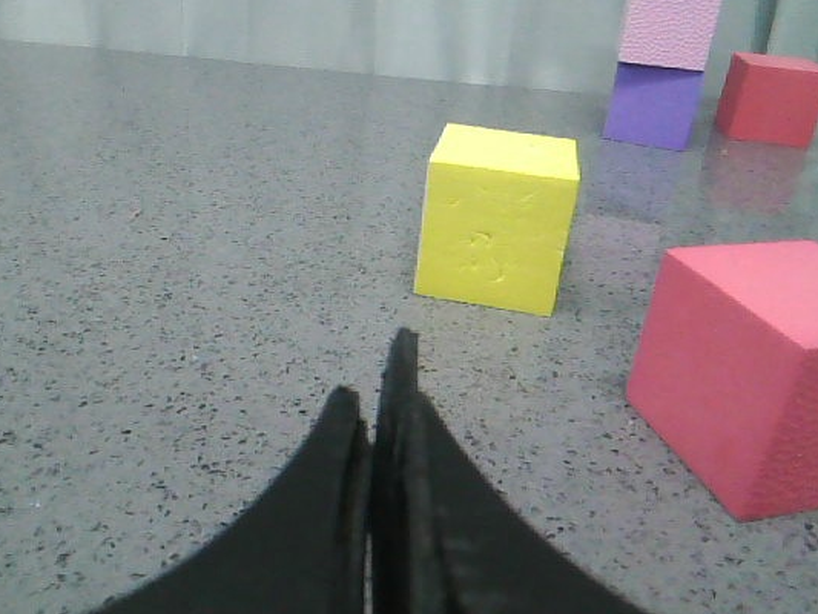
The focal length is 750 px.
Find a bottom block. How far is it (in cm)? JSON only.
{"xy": [656, 99], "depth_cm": 56.0}
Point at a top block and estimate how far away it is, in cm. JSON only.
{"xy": [672, 6], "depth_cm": 52.7}
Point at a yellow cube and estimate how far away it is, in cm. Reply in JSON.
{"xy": [502, 188], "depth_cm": 30.1}
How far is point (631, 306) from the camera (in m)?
0.335
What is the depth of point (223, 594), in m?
0.064
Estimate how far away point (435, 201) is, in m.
0.309
